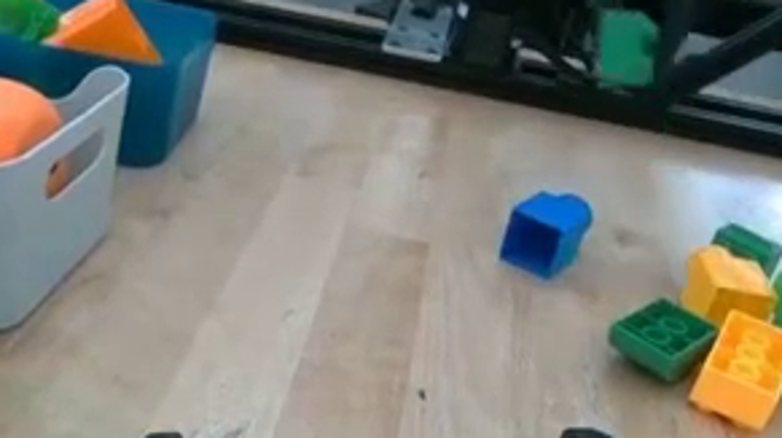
**Question:** Someone directly in front of the camera, looking back at it, wants to face the yellow-orange brick at (724,280). Should they turn right or left?
**Answer:** Left

**Question:** If a detector's box for the blue brick at (552,216) landed squarely on the yellow-orange brick at (724,280), is the box displaced to the left or right of where it belongs?
**Answer:** Right

